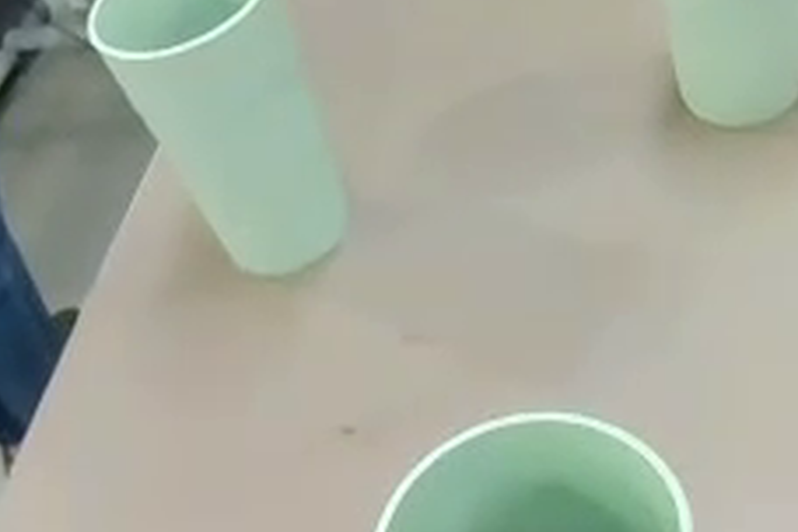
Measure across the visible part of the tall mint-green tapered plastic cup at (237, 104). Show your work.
Physical size ≈ 7.7 cm
Edge pixels: (162, 153), (298, 66)
Apparent size = √((298 - 162)² + (153 - 66)²) = 161 px
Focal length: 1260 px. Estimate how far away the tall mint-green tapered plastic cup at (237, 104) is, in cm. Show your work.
Distance = focal length · physical size / apparent size = 1260 · 7.7 / 161 = 60.3 cm
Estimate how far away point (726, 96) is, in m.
0.641
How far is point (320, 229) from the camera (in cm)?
64.6
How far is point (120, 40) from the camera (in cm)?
56.9
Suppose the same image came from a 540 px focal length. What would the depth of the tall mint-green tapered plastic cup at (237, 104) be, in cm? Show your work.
Distance = focal length · physical size / apparent size = 540 · 7.7 / 161 = 25.8 cm
